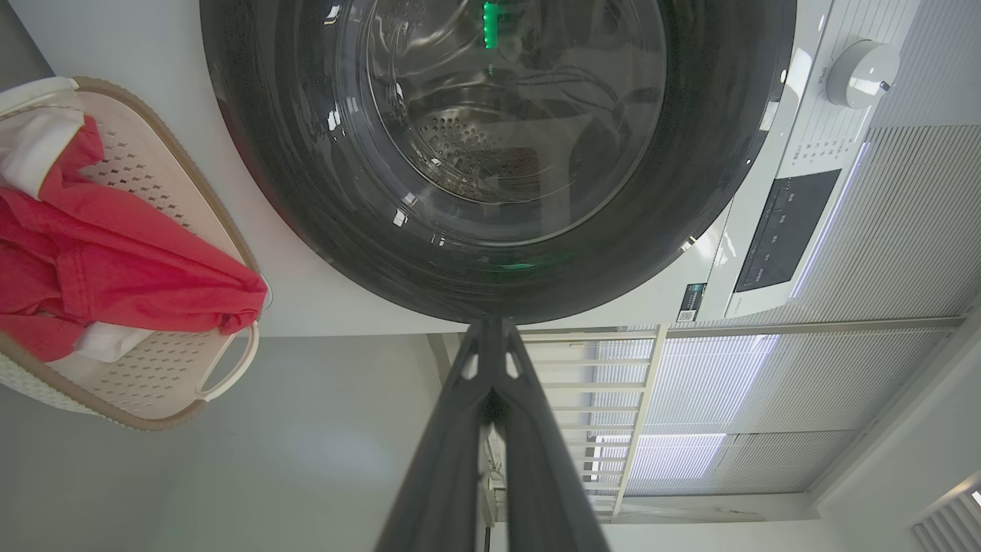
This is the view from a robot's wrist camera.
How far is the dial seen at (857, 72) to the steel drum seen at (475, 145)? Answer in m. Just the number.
0.352

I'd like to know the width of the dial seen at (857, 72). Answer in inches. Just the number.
2.1

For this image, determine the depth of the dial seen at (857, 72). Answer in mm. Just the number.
310

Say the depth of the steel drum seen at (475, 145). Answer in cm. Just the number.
39.9

